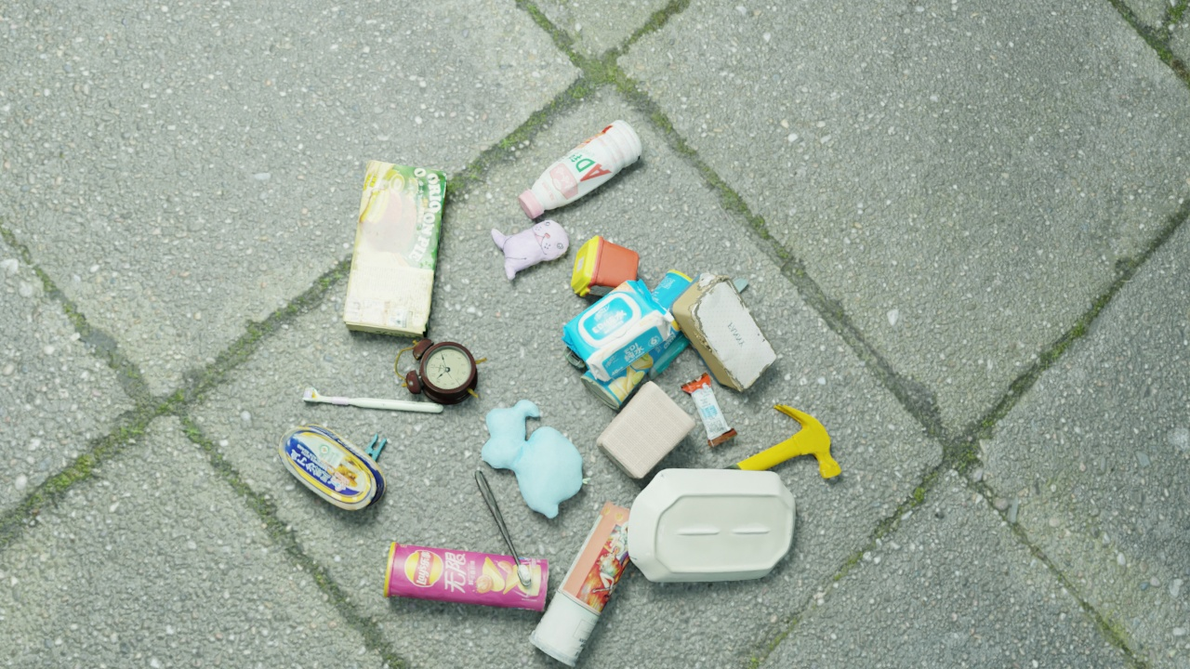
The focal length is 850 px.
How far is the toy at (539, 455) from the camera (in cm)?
118.8
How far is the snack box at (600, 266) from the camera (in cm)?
123.2
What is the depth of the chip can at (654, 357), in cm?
123.1
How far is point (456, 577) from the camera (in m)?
1.098
